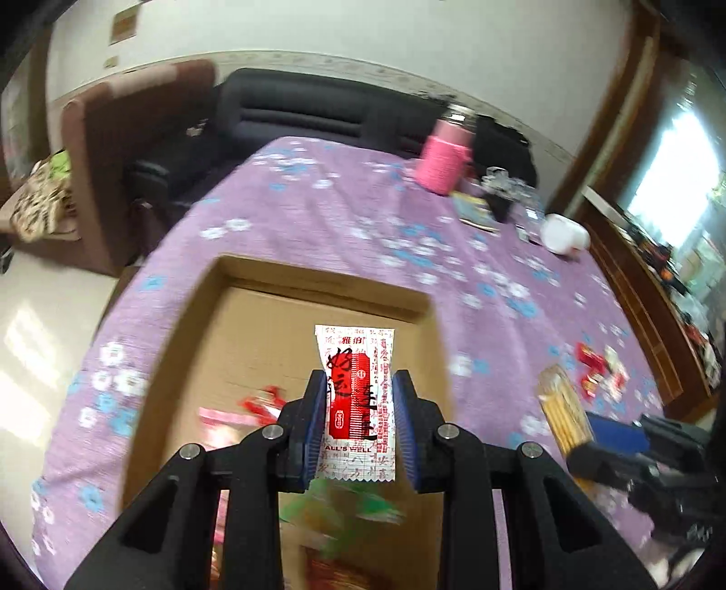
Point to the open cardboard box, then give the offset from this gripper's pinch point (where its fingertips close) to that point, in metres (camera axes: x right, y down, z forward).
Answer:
[195, 318], offset (-0.133, -0.024, 0.068)

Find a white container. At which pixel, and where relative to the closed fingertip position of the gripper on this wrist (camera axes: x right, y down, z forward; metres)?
[565, 234], offset (0.432, -0.184, 0.328)

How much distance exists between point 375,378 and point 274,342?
0.130 m

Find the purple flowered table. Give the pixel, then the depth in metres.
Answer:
(318,218), 0.343 metres

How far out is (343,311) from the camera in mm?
262

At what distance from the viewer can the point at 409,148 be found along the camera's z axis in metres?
1.212

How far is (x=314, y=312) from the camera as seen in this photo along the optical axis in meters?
0.253

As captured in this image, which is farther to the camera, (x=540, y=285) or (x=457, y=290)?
(x=540, y=285)

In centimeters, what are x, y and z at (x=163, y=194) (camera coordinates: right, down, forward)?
(-77.7, -43.9, 83.5)

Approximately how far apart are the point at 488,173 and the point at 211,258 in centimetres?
142.9

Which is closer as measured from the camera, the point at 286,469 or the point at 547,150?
the point at 286,469

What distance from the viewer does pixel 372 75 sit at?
1.141 meters

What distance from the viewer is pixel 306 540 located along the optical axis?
12.9cm

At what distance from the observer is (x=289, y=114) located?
1.101m

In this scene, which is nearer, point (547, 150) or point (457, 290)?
point (457, 290)

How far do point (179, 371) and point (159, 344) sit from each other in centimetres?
3.4

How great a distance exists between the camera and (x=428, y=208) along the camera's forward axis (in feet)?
1.494

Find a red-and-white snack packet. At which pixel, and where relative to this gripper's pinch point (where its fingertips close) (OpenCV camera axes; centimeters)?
(359,404), offset (0.0, 0.7, -1.8)

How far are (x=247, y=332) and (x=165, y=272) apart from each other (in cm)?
11.4

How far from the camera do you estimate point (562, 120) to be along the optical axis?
114.8cm

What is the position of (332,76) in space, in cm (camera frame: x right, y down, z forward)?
(-15.5, -125.3, 114.5)
